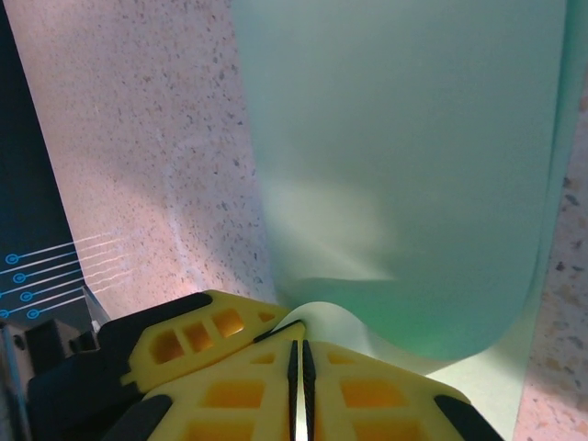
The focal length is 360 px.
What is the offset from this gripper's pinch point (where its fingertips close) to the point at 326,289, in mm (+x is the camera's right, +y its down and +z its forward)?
(10, -11, 39)

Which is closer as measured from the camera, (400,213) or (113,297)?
(400,213)

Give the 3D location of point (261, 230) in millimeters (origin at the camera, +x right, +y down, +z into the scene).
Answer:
(-14, 3, 153)

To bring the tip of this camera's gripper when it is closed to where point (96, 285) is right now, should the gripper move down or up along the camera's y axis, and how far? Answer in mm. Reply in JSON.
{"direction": "down", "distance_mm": 58}

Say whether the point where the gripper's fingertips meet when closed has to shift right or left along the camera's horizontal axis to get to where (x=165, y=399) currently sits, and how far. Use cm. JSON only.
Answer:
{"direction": "left", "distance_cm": 2.4}

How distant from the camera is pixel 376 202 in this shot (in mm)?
104

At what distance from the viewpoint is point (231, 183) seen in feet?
0.53

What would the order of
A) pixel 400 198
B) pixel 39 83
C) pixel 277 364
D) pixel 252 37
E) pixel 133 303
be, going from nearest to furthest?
pixel 277 364 < pixel 400 198 < pixel 252 37 < pixel 133 303 < pixel 39 83

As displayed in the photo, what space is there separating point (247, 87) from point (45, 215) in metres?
0.64

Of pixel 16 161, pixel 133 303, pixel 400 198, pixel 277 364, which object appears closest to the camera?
pixel 277 364

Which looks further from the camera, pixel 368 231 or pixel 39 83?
pixel 39 83

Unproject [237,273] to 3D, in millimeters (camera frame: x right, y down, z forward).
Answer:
(-29, 25, 181)

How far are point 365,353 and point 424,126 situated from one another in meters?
0.08

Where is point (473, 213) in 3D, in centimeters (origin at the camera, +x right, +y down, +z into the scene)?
(4.1, -0.2, 8.3)

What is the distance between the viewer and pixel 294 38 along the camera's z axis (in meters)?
0.11

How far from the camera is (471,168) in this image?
0.08m

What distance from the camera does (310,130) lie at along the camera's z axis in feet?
0.38

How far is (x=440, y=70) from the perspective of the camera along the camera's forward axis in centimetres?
8.0

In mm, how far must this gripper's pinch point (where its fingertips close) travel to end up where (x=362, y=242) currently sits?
40

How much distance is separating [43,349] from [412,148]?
146 mm

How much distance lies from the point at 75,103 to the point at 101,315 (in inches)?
15.55

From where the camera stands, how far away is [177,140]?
0.19m

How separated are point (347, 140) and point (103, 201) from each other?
33.0 cm

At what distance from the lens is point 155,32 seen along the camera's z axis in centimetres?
17.7

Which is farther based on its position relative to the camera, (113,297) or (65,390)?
(113,297)

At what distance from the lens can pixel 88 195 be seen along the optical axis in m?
0.41
